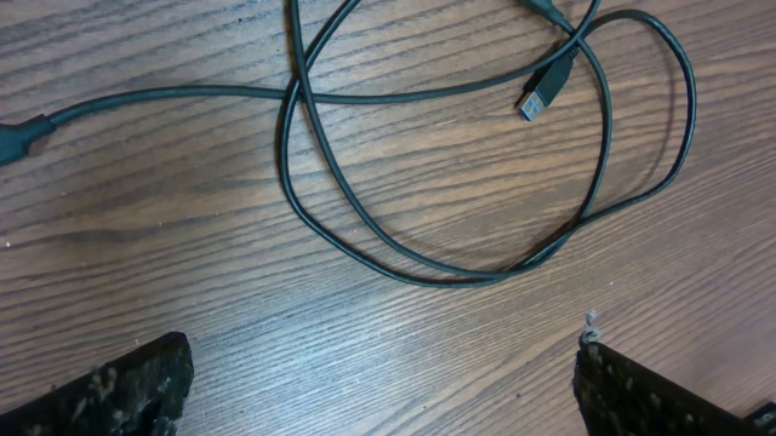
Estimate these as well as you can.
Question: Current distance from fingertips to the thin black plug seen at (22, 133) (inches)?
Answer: 6.5

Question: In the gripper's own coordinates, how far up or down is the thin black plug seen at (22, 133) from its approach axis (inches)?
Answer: up by 1.4

